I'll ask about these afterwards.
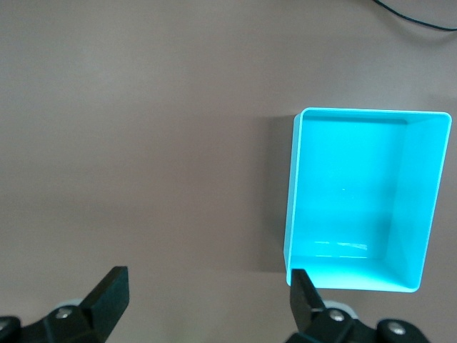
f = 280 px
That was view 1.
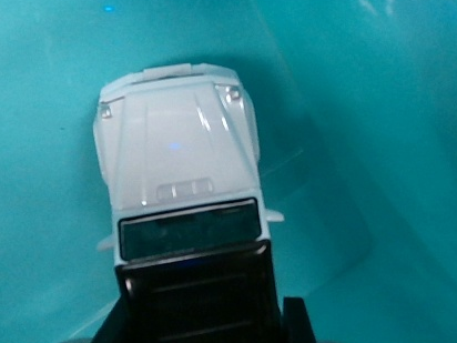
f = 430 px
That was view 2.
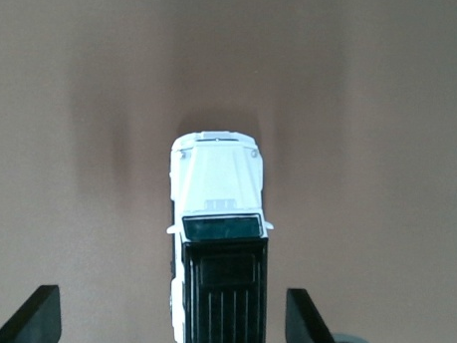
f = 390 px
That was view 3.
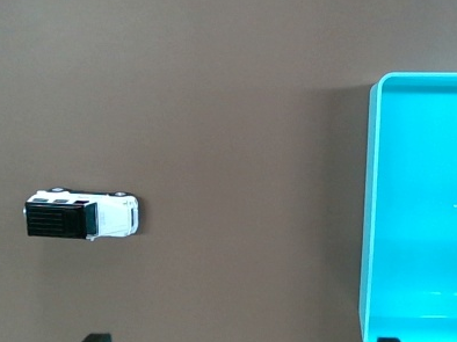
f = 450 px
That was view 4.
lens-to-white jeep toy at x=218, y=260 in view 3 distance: 0.195 m
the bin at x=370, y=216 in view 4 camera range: 0.465 m
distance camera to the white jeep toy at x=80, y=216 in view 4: 0.540 m
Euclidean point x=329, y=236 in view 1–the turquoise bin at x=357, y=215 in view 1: 0.074 m
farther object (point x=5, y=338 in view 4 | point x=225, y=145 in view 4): Point x=5, y=338 in view 4
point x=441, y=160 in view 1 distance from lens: 0.456 m
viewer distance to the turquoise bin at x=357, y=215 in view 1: 0.580 m
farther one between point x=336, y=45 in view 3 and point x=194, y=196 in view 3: Point x=336, y=45 in view 3
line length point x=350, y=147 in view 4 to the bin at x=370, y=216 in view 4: 0.102 m
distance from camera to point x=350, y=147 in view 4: 0.532 m
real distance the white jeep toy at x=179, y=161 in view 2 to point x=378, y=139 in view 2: 0.062 m
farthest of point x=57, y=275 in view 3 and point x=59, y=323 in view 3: Point x=57, y=275 in view 3
